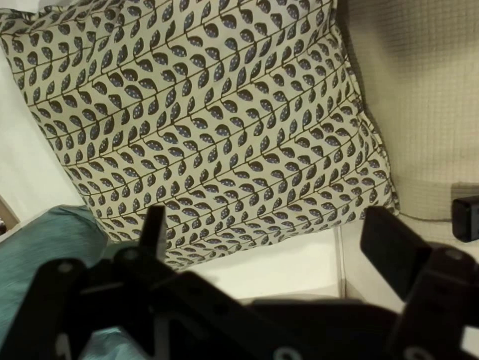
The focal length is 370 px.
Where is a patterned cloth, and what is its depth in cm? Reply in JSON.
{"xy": [193, 99], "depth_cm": 42.9}
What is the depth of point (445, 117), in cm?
44.6
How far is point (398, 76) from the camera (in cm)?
46.3
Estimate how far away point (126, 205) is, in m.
0.489
